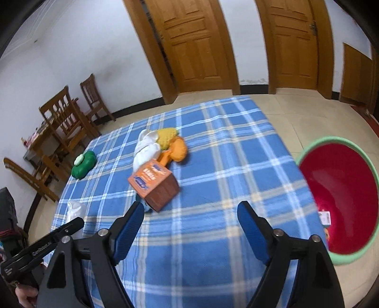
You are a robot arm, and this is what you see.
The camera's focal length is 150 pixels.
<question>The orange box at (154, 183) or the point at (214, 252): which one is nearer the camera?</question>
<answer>The point at (214, 252)</answer>
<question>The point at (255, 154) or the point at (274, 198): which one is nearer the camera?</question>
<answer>The point at (274, 198)</answer>
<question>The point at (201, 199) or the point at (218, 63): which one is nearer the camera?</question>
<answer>The point at (201, 199)</answer>
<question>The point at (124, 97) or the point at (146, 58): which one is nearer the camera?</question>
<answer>The point at (146, 58)</answer>
